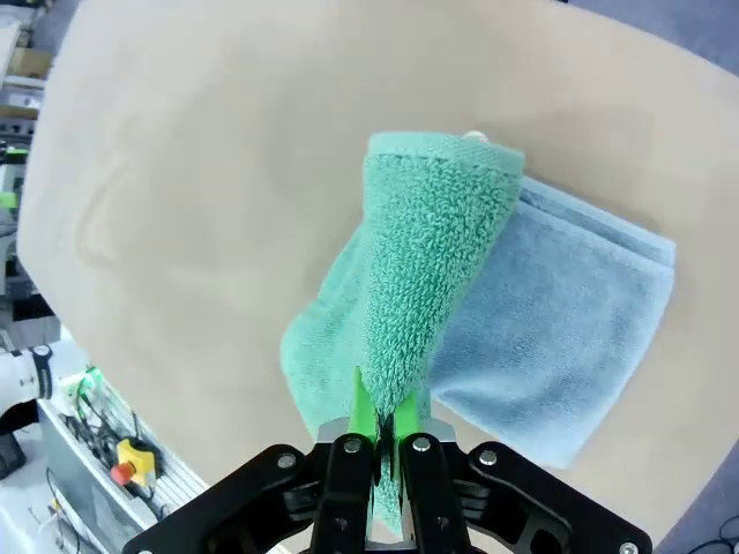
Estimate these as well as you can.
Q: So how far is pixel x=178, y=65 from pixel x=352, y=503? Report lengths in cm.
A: ~51.7 centimetres
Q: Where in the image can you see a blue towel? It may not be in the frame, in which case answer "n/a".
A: x=555, y=322
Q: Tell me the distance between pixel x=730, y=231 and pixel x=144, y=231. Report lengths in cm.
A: ~58.6 centimetres
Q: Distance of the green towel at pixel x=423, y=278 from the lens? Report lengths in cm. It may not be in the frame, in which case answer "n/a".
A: ~13.5 centimetres
